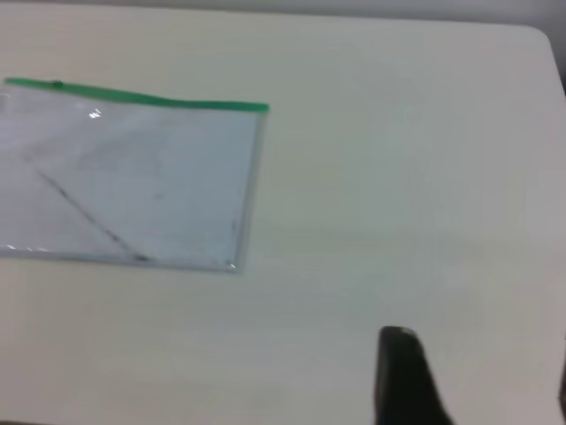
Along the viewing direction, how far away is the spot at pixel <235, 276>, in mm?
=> 536 millimetres.
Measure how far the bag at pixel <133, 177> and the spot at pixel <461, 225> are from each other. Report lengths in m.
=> 0.361 metres.
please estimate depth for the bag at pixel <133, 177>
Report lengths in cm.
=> 60.7 centimetres.
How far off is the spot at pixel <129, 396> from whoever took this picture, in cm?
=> 47.4 centimetres.
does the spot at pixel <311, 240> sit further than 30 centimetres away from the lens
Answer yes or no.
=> Yes.
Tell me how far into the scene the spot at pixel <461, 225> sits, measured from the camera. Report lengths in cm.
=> 56.4 centimetres.
